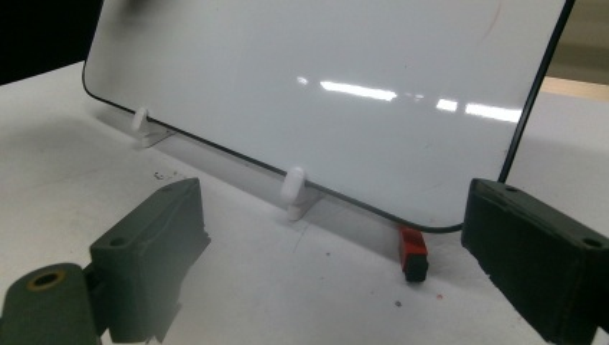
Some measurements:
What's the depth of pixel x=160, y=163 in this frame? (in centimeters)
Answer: 26.4 centimeters.
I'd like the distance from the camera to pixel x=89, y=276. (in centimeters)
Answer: 6.2 centimeters.
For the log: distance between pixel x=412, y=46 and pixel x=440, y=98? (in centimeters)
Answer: 3.3 centimeters.
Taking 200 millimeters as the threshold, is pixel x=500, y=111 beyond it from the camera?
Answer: No.
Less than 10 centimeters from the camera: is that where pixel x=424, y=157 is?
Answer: No.
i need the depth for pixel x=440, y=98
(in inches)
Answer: 6.3 inches.
